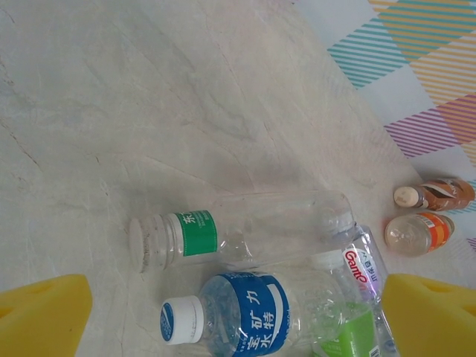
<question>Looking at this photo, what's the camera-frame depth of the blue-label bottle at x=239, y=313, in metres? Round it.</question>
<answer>0.20 metres</answer>
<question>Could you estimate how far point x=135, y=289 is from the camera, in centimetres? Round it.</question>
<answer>22 centimetres</answer>
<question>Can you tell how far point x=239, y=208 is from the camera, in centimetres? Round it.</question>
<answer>23 centimetres</answer>
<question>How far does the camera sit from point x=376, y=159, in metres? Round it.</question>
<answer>0.47 metres</answer>
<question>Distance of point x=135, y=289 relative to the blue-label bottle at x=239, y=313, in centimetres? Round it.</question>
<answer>8 centimetres</answer>
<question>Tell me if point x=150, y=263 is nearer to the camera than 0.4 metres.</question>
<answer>yes</answer>
